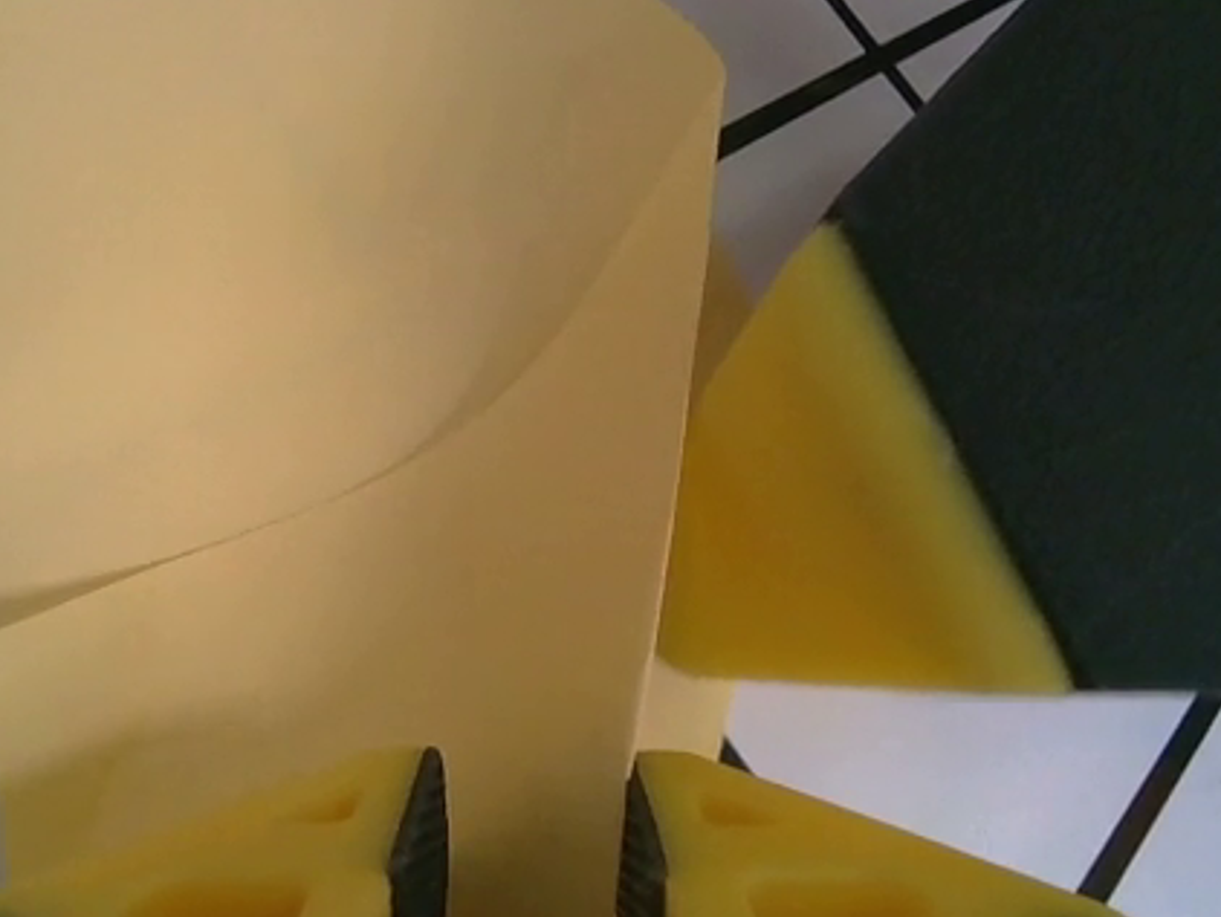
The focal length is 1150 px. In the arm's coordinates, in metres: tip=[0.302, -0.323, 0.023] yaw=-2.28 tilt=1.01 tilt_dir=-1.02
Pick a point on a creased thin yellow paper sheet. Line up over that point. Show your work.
Creased thin yellow paper sheet: at (267, 169)
Spot straight below the gripper: (494, 813)
Offset right in the picture: about -0.025 m
Offset up in the picture: about 0.066 m
Picture right, in the arm's axes = (cos(yaw), sin(yaw)) = (cos(-2.28), sin(-2.28)) = (-0.651, -0.759)
Picture up, in the arm's axes = (-sin(yaw), cos(yaw)) = (0.759, -0.651)
Move = offset right * picture right + offset up * picture up = -0.025 * (-0.651, -0.759) + 0.066 * (0.759, -0.651) = (0.066, -0.024) m
New position = tip + move = (0.302, -0.323) + (0.066, -0.024) = (0.368, -0.347) m
Distance to move = sqrt(0.066^2 + (-0.024)^2) = 0.070 m
Already lined up (within 0.02 m)? 0.070 >= 0.02, so no
